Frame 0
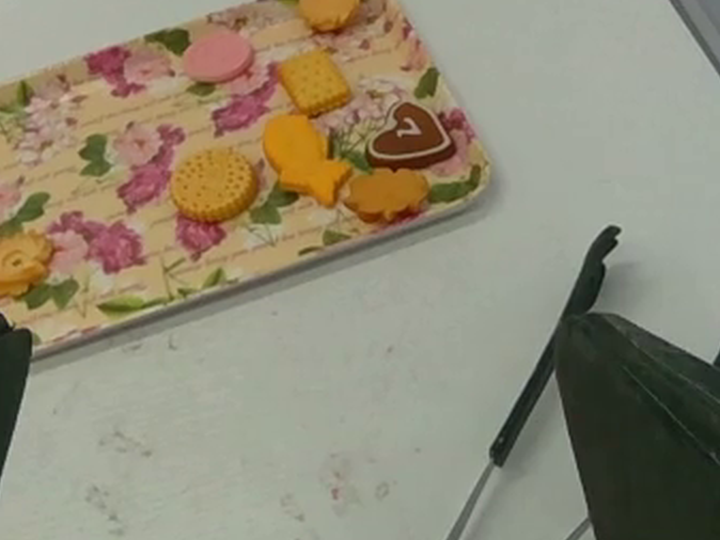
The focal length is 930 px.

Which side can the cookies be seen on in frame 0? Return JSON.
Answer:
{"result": "left"}
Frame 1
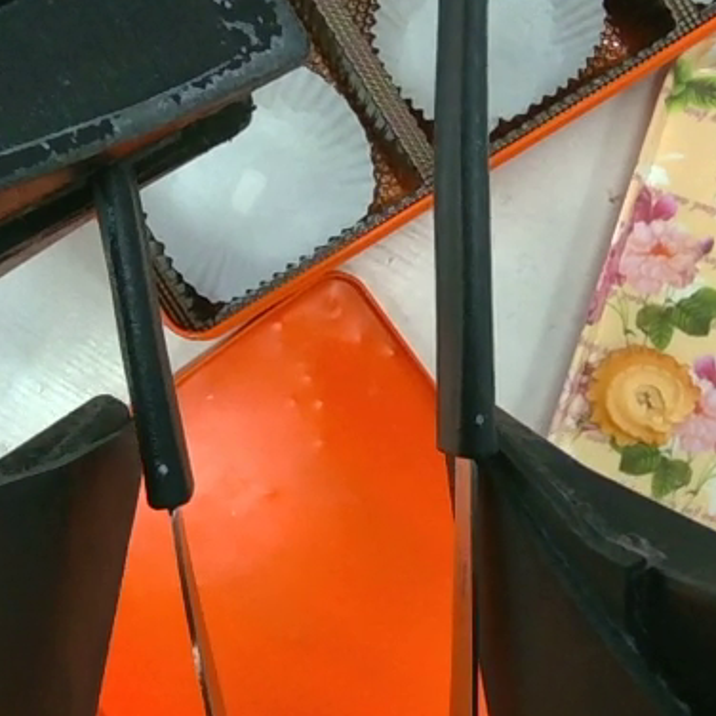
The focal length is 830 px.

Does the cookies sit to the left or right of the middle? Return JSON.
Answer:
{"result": "right"}
